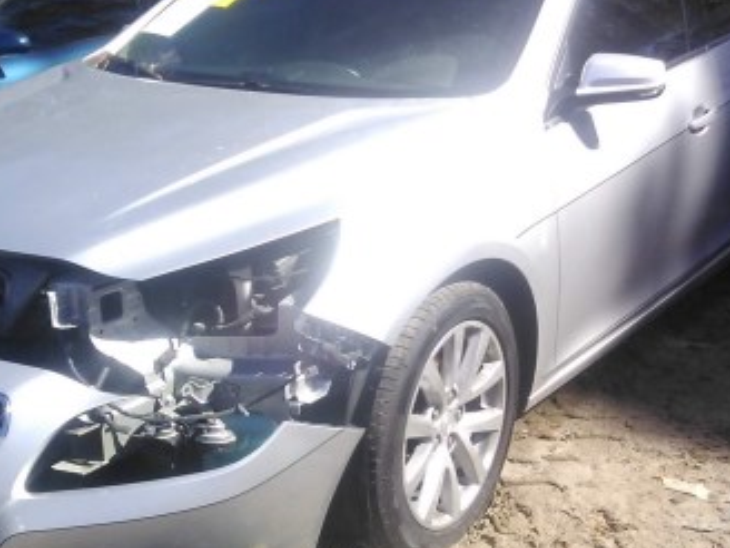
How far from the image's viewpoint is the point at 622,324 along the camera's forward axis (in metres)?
4.31

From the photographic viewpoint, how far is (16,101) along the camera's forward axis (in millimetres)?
4210

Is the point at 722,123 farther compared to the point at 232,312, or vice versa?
the point at 722,123

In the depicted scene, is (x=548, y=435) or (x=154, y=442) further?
(x=548, y=435)

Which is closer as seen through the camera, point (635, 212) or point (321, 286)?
point (321, 286)

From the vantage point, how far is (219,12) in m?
4.57

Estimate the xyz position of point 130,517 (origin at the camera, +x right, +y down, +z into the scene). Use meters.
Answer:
(-0.52, 0.53, 2.78)

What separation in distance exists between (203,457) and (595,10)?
7.02 feet

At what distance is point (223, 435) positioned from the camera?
288 cm

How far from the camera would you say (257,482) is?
113 inches

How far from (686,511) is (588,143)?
115cm

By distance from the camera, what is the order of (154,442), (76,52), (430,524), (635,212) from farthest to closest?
1. (76,52)
2. (635,212)
3. (430,524)
4. (154,442)

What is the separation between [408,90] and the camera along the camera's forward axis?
12.7 ft

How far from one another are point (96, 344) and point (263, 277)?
0.46m

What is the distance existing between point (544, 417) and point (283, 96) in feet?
4.88

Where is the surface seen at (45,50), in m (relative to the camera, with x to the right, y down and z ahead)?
(-1.55, -1.09, 6.16)

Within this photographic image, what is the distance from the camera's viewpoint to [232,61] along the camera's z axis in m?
4.26

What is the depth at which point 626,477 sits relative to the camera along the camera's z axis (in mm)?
4096

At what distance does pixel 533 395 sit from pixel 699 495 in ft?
2.03

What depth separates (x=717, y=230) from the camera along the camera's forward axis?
487cm

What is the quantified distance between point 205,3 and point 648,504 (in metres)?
2.34

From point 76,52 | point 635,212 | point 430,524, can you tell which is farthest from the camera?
point 76,52

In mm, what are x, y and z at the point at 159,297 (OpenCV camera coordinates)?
(-507, 58, 3130)
